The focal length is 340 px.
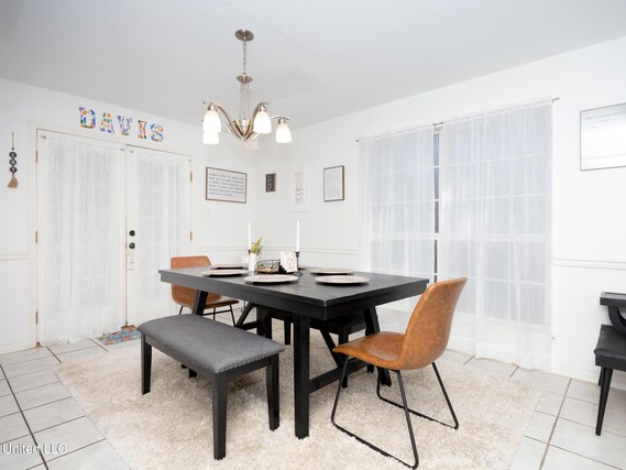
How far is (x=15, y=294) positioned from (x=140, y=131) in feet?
6.51

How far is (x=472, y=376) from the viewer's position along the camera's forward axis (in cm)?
243

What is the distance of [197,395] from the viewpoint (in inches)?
86.0

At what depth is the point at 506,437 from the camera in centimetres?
170

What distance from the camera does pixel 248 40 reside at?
2.34 meters

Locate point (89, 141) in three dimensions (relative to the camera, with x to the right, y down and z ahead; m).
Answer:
(-2.28, -0.96, 3.51)

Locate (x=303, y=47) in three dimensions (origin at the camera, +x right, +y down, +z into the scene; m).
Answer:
(-0.07, -1.36, 2.45)

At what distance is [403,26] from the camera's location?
86.5 inches

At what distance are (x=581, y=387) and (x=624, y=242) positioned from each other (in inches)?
40.8

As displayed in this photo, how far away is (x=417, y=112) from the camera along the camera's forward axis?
10.7ft

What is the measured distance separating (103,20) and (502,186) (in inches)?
121

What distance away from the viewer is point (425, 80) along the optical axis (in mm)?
2972

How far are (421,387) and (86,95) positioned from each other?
3.98 meters

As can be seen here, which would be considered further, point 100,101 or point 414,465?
point 100,101

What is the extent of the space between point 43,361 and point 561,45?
4.69 m

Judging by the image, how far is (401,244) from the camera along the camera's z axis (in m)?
3.34

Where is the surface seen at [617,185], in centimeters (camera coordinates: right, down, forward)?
(210, -34, 225)

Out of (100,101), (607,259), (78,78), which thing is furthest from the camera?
(100,101)

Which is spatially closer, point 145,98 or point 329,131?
point 145,98

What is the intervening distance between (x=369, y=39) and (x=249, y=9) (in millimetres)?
835

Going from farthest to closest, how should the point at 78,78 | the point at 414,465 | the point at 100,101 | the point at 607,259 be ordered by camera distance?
the point at 100,101 > the point at 78,78 > the point at 607,259 > the point at 414,465

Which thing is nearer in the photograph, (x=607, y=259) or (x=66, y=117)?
(x=607, y=259)

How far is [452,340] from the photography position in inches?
119
